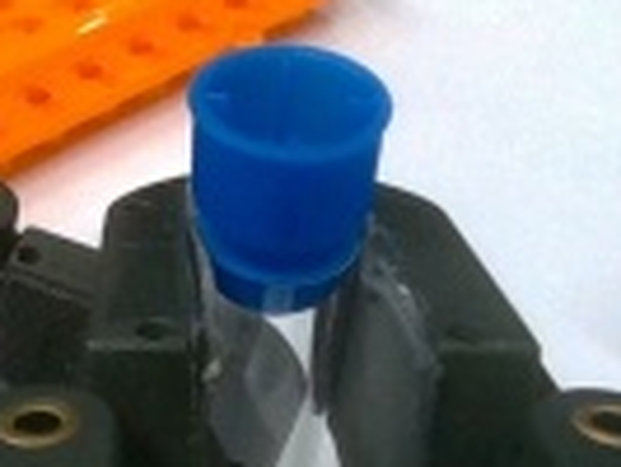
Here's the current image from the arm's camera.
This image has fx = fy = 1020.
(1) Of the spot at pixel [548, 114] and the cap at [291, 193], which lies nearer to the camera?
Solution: the cap at [291, 193]
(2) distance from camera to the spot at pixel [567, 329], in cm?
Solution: 28.7 centimetres
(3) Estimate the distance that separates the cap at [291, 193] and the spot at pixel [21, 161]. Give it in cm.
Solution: 30.8 centimetres
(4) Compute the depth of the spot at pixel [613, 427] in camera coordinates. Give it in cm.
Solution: 7.3 centimetres
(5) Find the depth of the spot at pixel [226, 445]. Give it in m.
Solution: 0.094 metres
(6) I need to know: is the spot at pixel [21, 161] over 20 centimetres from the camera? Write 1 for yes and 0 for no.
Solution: 1
